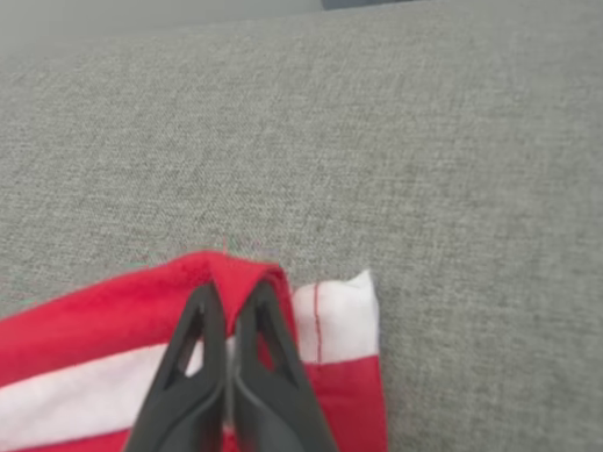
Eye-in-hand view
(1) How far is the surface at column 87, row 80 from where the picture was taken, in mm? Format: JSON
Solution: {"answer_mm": 225}
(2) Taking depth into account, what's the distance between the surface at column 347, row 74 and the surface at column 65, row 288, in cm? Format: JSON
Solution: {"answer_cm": 10.4}
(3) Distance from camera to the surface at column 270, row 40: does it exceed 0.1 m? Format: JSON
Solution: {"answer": true}
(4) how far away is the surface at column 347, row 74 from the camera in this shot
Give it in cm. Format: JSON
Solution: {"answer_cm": 17.5}
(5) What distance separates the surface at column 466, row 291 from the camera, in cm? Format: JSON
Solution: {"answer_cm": 12.2}
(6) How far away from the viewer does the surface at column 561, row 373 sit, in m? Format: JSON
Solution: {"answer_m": 0.107}
